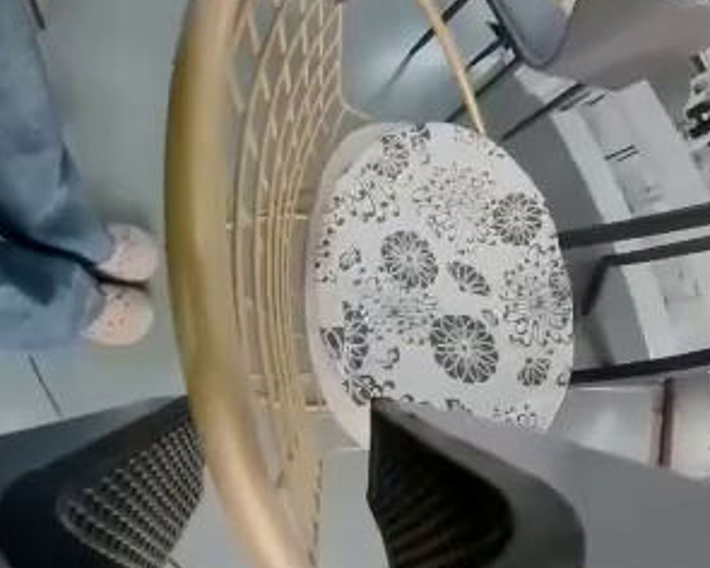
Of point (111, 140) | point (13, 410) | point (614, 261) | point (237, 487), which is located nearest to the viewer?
point (237, 487)

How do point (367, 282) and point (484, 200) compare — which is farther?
point (484, 200)

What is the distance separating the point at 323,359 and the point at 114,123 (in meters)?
0.86

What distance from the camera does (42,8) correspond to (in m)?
0.65

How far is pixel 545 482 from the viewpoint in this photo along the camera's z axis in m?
0.07

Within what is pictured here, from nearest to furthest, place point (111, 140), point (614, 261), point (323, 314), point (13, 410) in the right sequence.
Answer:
point (323, 314)
point (13, 410)
point (111, 140)
point (614, 261)

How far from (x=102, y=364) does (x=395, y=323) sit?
69.6 centimetres

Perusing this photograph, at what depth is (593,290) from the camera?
1390mm

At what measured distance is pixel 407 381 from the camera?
39.1cm

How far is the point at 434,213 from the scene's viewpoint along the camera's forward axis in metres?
0.47

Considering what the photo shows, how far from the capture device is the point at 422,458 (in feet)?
0.30

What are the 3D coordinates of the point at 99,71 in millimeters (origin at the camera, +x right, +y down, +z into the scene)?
(-700, -582, 738)

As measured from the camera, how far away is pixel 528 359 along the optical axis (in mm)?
490

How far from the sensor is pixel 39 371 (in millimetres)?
644

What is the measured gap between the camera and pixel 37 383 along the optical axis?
0.64 meters

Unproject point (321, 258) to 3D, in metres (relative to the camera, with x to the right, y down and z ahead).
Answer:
(-0.033, -0.025, 0.363)

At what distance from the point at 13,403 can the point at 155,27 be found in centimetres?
111.1

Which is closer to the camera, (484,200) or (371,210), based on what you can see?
(371,210)

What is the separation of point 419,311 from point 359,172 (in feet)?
0.58

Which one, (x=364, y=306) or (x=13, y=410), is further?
(x=13, y=410)

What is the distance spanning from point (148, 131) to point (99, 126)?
0.440 ft

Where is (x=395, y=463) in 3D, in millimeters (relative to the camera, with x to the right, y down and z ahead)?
(12, 50, 101)

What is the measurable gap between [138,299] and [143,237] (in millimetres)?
144
